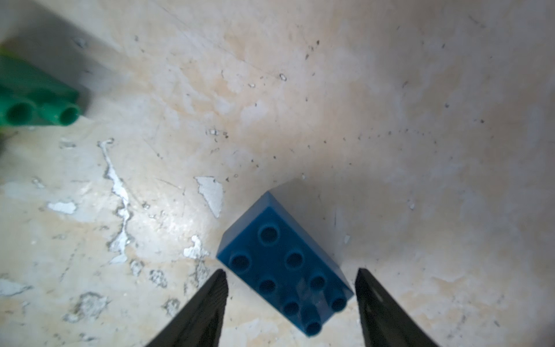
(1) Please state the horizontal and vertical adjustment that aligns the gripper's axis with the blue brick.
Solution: Left by 0.9 cm, then up by 2.0 cm.
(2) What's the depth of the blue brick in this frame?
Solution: 8.5 cm.
